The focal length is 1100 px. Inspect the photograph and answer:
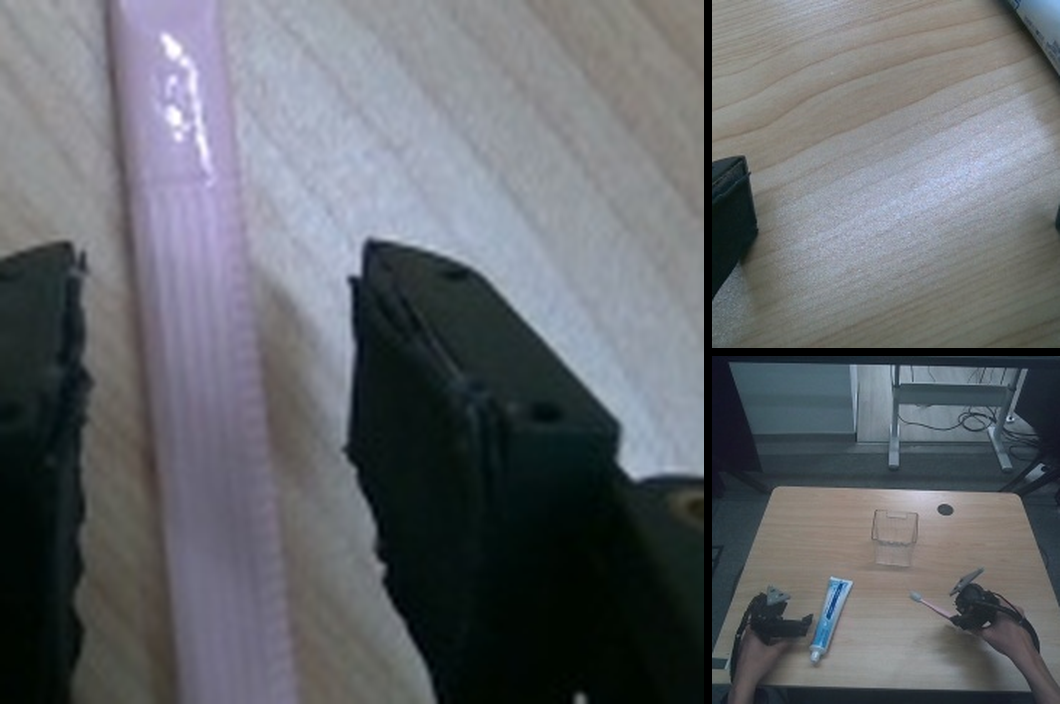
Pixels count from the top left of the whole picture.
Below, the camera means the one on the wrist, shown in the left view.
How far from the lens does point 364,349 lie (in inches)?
3.84

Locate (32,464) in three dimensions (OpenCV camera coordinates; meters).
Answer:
(-0.021, 0.008, 0.071)

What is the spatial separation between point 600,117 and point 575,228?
0.01 metres

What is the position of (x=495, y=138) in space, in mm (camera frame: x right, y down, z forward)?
(17, -26, 136)

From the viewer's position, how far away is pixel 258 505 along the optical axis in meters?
0.13

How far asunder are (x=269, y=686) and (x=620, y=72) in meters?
0.08

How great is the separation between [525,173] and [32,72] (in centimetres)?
6.0

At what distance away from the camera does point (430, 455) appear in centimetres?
8.5

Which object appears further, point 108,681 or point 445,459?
point 108,681

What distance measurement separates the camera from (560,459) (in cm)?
7.7

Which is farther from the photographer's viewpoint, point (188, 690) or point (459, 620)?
point (188, 690)

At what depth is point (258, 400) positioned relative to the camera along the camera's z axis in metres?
0.13

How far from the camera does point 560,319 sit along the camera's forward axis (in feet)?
0.45

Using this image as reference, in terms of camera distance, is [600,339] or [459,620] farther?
[600,339]

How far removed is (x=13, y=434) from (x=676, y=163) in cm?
9.7

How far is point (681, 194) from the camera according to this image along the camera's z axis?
0.14 meters

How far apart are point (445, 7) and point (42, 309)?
0.07m

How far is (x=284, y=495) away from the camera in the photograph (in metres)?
0.13

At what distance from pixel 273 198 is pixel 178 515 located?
3.9 centimetres

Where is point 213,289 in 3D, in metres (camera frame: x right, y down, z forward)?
(-0.016, -0.007, 0.128)

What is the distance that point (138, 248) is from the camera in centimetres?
12.5
